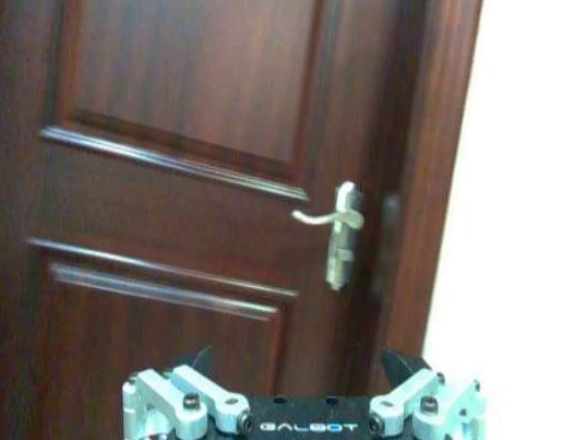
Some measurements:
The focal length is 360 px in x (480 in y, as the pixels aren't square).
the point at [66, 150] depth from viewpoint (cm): 55.3
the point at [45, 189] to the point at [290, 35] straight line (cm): 43.7
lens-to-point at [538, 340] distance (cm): 61.3
